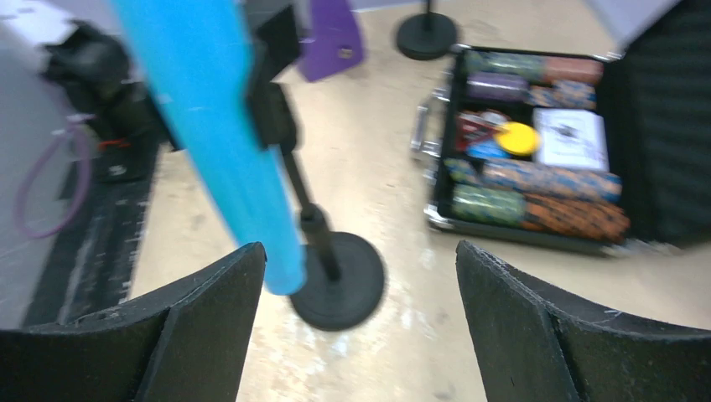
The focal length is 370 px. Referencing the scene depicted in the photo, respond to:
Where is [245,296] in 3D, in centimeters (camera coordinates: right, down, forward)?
(-4.0, 3.1, 12.4)

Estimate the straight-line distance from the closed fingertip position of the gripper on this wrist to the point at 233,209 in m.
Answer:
0.058

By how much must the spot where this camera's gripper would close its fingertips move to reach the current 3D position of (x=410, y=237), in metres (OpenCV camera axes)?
(0.057, 0.010, 0.273)

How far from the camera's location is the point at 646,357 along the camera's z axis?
49 millimetres

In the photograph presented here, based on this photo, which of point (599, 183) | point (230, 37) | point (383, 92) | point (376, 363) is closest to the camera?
point (230, 37)

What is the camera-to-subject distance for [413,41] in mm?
579

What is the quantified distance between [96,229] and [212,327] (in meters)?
0.466

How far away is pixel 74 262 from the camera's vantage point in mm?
435

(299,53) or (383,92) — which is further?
(383,92)

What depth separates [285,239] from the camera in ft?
0.584

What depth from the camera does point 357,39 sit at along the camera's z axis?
1.806 ft

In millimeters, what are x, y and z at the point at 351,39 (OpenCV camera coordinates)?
(-16, -250, 546)

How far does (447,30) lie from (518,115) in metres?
0.207

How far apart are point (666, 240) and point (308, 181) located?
38.6 cm

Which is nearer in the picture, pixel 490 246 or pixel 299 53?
pixel 299 53

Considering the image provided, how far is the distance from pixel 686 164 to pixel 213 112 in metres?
0.436

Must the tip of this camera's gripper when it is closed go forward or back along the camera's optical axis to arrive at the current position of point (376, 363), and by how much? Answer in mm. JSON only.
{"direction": "forward", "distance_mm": 206}

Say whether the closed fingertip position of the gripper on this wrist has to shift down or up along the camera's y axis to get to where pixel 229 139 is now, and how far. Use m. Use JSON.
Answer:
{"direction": "up", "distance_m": 0.050}

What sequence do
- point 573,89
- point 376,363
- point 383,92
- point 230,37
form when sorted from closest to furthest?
point 230,37
point 376,363
point 573,89
point 383,92

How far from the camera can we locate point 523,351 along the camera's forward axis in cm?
8.7

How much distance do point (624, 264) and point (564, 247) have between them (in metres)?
0.071

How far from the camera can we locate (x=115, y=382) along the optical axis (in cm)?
6.1

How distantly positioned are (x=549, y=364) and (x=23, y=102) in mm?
825

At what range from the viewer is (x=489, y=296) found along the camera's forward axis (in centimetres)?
11.0

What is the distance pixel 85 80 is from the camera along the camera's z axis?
422 mm

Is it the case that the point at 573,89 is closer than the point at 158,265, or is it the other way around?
the point at 158,265

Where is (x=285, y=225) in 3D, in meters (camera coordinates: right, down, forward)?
(-0.037, 0.009, 0.174)
